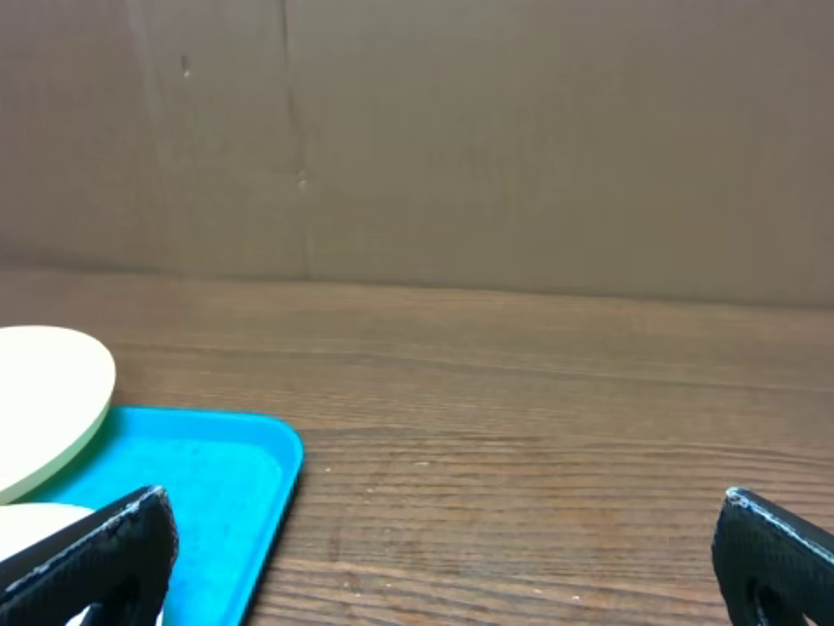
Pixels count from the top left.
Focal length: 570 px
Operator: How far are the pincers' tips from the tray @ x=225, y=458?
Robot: 313 millimeters
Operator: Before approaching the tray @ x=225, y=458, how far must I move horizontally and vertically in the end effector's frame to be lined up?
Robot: 143 millimeters to the left and 169 millimeters down
